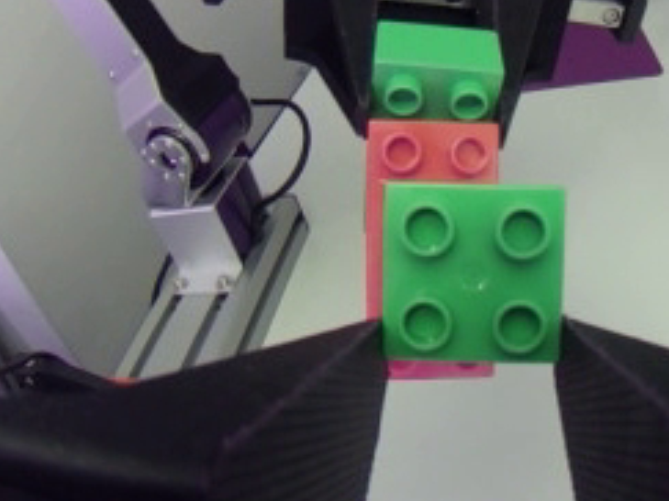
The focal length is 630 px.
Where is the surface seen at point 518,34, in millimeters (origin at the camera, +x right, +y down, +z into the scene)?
(51, -60, 163)

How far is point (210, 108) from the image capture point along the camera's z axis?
402mm

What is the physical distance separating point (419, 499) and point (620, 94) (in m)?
0.456

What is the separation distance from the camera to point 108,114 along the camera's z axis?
1620mm

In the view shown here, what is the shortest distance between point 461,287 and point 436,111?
5.3 cm

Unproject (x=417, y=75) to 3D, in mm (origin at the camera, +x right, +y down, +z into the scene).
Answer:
(19, -42, 145)

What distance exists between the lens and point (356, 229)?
523 mm

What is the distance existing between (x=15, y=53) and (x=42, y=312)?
593 mm

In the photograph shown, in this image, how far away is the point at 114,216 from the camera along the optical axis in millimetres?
1638

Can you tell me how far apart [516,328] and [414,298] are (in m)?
0.020

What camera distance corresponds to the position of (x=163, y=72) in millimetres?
385

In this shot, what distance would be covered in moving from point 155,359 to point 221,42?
6.384 feet

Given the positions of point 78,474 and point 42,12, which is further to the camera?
point 42,12

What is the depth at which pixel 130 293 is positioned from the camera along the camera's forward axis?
66.42 inches

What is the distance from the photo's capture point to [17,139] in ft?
4.327

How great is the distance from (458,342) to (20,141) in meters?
1.458

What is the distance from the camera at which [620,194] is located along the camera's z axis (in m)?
0.446

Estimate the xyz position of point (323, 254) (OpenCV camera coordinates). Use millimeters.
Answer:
(-9, 3, 510)

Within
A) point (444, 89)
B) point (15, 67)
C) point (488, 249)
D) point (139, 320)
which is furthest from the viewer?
point (139, 320)

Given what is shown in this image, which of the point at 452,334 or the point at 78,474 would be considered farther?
the point at 452,334

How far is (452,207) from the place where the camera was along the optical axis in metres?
0.109

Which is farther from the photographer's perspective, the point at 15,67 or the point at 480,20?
the point at 15,67

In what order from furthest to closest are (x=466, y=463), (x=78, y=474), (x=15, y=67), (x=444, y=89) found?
(x=15, y=67) > (x=466, y=463) > (x=444, y=89) > (x=78, y=474)
